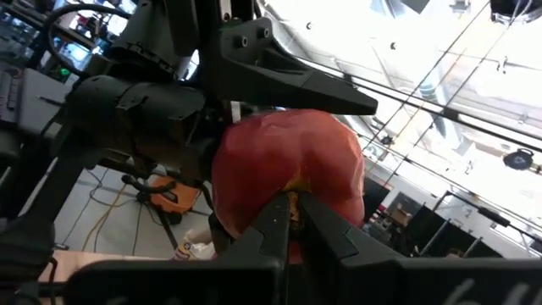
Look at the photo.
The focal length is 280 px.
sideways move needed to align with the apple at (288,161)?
left 0.3cm
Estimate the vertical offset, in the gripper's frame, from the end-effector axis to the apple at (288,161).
up 1.5cm
